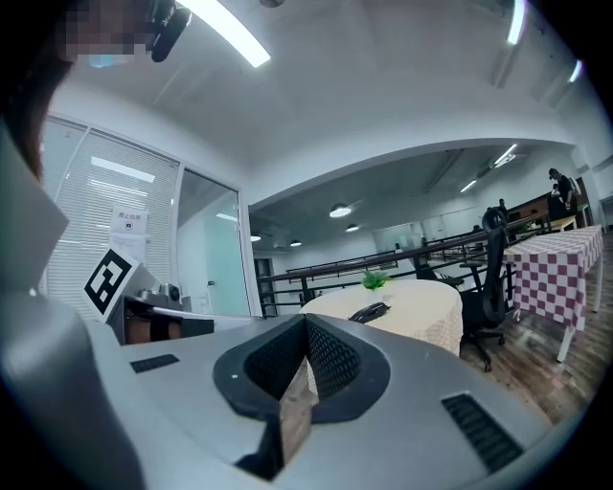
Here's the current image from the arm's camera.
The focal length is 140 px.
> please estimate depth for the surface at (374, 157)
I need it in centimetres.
It's 147.5 cm away.
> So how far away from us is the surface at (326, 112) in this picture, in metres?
Somewhere near 1.797 m.
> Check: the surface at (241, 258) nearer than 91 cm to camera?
nope
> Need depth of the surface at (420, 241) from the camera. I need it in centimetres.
Depth: 570.7 cm.
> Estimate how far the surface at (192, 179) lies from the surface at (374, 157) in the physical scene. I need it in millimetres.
2184 mm or so.
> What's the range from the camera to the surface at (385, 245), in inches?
About 249.7 in from the camera.
